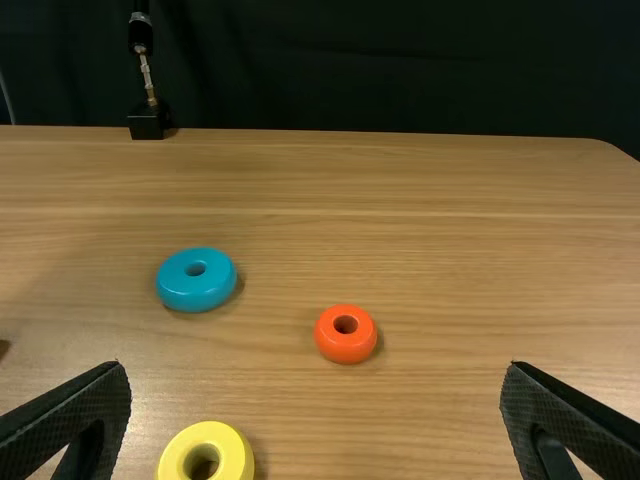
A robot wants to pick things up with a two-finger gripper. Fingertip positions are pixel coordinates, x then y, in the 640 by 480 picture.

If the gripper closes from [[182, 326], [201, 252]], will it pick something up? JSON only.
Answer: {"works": true}

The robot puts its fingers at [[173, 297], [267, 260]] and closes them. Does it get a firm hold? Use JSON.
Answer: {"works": false, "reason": "finger_hits_object"}

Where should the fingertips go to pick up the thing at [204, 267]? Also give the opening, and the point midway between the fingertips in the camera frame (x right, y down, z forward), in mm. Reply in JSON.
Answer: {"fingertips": [[144, 297], [248, 274]], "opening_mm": 84, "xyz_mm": [-94, 36, 316]}

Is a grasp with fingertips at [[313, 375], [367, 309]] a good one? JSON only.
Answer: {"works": true}

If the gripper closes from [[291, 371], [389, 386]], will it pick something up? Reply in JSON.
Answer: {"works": false, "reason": "misses"}

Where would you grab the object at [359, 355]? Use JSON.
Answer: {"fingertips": [[299, 334], [389, 347]]}

